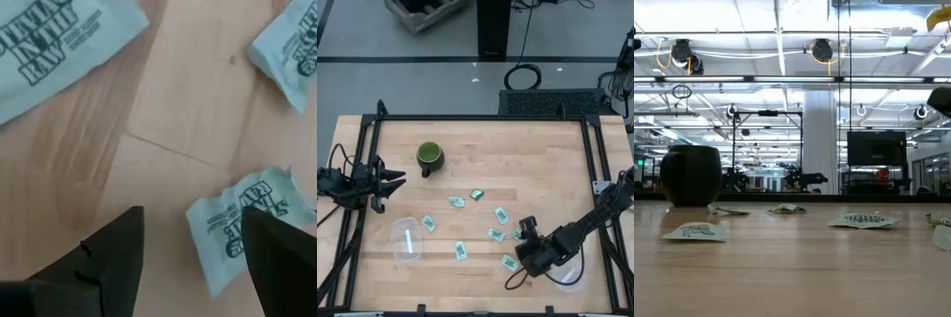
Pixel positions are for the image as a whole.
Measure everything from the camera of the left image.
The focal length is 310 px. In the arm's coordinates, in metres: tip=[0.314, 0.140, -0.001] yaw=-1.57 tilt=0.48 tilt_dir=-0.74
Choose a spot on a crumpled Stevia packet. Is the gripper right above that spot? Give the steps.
Crumpled Stevia packet: at (217, 238)
Where the gripper would land: (182, 214)
Error right in the image ~ 0.015 m
Error up in the image ~ -0.010 m
Image right, in the arm's axes = (cos(yaw), sin(yaw)) = (cos(-1.57), sin(-1.57)) = (0.001, -1.000)
Image up, in the arm's axes = (-sin(yaw), cos(yaw)) = (1.000, 0.001)
Move = error right * image right + error up * image up = 0.015 * (0.001, -1.000) + (-0.010) * (1.000, 0.001) = (-0.010, -0.015) m
Goal = tip + move = (0.314, 0.140) + (-0.010, -0.015) = (0.304, 0.125) m
Length of the move = sqrt((-0.010)**2 + (-0.015)**2) = 0.018 m
Lined up (within 0.02 m)? 0.018 < 0.02, so yes
